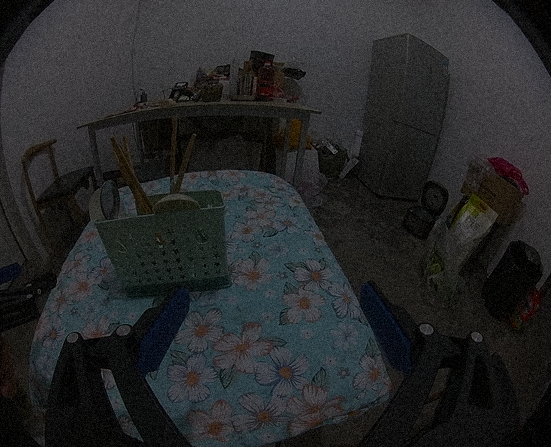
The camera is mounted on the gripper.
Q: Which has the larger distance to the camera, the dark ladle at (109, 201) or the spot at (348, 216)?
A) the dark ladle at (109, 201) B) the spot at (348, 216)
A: B)
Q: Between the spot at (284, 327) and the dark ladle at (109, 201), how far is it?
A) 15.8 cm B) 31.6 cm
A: B)
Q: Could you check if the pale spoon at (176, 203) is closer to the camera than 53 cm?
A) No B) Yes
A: B)
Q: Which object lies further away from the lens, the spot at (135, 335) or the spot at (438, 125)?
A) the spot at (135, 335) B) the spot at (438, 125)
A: B)
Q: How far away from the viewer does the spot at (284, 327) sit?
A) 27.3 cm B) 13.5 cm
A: A)
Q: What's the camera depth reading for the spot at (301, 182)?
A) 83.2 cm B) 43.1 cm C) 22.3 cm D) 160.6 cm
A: D)
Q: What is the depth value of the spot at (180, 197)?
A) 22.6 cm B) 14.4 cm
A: A)
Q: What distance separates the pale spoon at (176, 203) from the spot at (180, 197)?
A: 0.8 cm.
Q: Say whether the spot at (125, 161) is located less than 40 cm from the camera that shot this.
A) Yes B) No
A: A)
